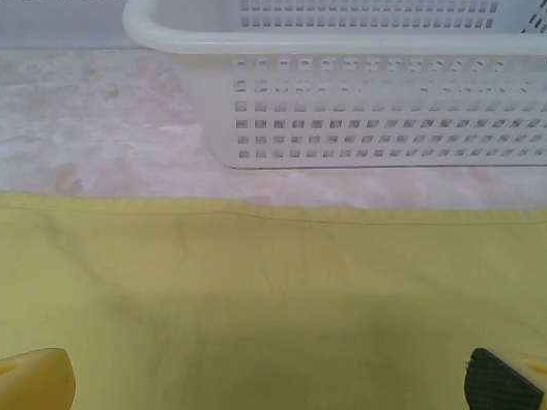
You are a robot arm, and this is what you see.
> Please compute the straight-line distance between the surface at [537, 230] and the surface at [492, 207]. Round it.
3 centimetres.
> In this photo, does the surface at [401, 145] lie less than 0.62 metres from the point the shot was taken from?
Yes.
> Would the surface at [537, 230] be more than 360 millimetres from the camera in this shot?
No.
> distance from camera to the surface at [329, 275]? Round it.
22 centimetres.
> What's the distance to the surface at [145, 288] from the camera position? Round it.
21 centimetres.
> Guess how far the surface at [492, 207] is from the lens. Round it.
26 centimetres.
